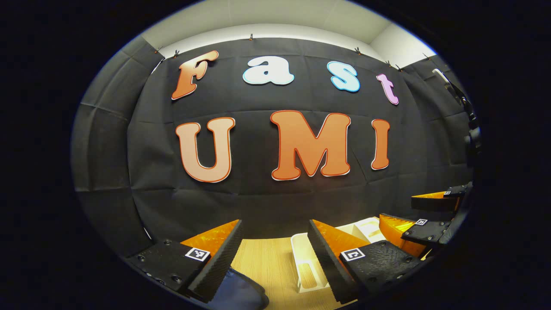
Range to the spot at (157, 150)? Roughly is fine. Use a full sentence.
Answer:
The spot at (157, 150) has a depth from the camera of 0.47 meters.
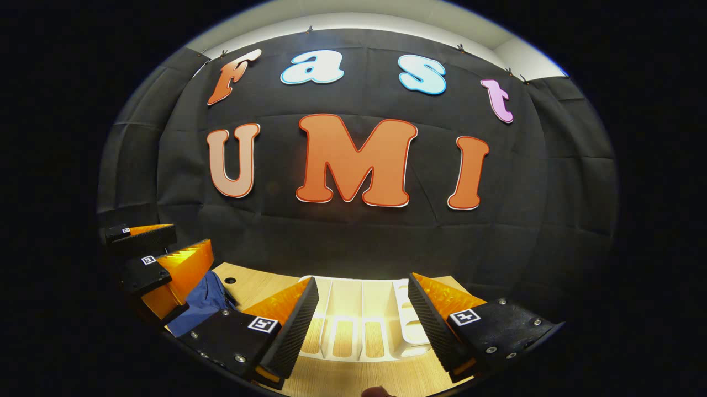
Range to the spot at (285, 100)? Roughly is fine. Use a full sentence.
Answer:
The spot at (285, 100) has a depth from the camera of 0.50 meters.
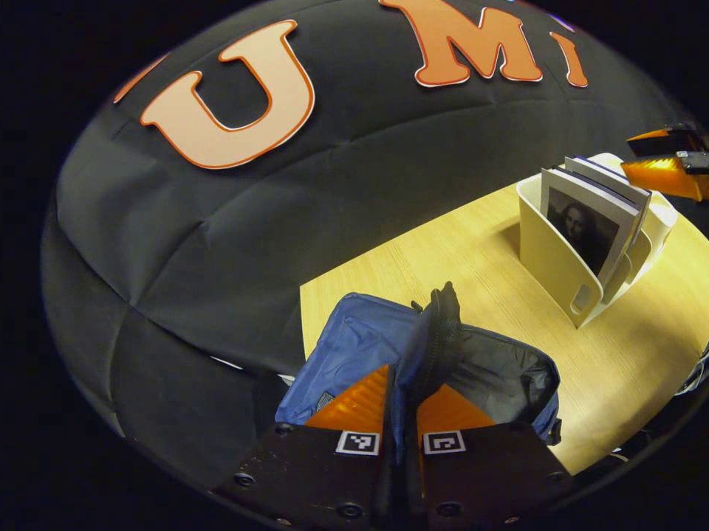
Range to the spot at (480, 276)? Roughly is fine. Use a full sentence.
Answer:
The spot at (480, 276) has a depth from the camera of 0.43 meters.
